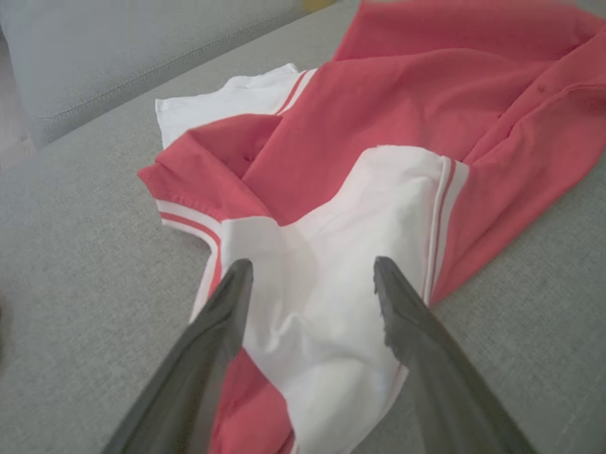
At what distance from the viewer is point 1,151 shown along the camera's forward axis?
1145mm

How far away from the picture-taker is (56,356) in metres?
0.165

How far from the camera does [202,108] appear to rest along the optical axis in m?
0.276

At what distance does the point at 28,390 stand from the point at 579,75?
1.253 feet

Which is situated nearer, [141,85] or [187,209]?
[187,209]

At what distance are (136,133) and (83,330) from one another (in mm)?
191

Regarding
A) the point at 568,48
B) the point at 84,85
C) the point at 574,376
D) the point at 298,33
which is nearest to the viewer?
the point at 574,376

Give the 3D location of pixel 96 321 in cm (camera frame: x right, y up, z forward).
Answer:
(-11.5, -5.3, 17.4)

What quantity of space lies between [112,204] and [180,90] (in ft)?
0.565

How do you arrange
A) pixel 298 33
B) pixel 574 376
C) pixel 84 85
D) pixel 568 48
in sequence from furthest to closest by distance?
pixel 84 85
pixel 298 33
pixel 568 48
pixel 574 376

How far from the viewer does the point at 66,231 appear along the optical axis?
0.222 metres

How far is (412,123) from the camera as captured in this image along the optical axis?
0.614ft

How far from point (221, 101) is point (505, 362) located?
11.02 inches

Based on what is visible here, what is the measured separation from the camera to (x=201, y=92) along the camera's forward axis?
32.1cm

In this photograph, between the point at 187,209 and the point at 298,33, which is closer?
the point at 187,209

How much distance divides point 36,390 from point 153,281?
0.076m

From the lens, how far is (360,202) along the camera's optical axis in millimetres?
160

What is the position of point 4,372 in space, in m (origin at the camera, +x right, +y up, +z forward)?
(-0.162, -0.079, 0.164)

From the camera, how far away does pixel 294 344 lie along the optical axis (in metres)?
0.120

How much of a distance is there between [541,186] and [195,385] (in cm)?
21.2

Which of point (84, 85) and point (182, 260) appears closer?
point (182, 260)

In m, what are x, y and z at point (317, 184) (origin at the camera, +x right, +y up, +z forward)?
(0.008, 0.025, 0.179)

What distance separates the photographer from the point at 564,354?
0.152m
